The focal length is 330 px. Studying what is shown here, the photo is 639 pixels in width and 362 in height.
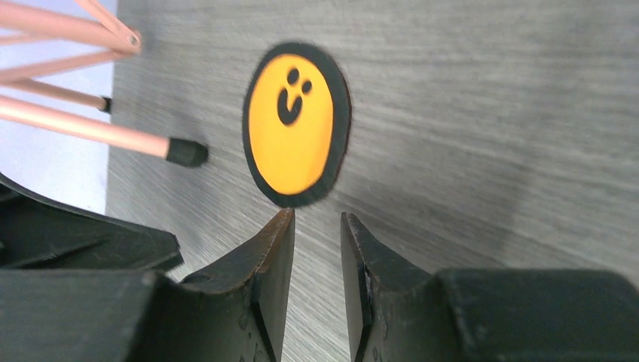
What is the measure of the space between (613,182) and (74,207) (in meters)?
0.242

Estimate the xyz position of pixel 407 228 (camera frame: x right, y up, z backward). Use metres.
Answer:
(0.037, -0.020, -0.139)

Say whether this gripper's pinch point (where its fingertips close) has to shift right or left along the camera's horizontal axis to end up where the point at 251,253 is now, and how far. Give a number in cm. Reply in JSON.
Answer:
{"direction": "left", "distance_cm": 1.7}

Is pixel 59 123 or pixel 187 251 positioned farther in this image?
pixel 187 251

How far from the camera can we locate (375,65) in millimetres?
145

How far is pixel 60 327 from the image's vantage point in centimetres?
3.1

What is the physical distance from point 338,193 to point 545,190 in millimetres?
86

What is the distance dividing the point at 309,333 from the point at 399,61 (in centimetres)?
14.7

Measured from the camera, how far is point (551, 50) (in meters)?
0.103

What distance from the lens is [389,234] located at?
0.474 feet

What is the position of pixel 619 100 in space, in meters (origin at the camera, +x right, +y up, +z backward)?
(0.086, 0.024, -0.094)

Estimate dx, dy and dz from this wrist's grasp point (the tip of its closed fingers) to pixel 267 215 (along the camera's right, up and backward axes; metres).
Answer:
(-0.030, -0.003, -0.048)

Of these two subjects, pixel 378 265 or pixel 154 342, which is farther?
pixel 378 265

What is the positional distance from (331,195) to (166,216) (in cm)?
18.8

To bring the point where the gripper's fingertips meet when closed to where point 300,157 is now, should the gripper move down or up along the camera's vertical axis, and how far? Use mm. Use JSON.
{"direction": "up", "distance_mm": 30}

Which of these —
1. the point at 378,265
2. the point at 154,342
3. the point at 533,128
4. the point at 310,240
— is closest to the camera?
the point at 154,342

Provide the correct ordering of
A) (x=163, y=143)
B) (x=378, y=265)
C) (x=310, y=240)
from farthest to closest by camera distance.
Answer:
(x=163, y=143)
(x=310, y=240)
(x=378, y=265)

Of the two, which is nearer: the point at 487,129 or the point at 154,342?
the point at 154,342

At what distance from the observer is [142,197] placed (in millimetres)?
319

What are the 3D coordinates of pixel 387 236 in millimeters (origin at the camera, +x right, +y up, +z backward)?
(29, -24, -145)

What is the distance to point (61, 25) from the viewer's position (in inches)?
9.49

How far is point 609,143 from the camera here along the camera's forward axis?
3.76 inches

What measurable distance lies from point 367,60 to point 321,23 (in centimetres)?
3.7

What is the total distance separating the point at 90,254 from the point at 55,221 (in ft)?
0.088

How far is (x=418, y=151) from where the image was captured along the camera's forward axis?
0.134 meters

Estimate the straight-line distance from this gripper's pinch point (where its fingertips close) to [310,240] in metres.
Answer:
0.030

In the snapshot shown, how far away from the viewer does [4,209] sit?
0.169 m
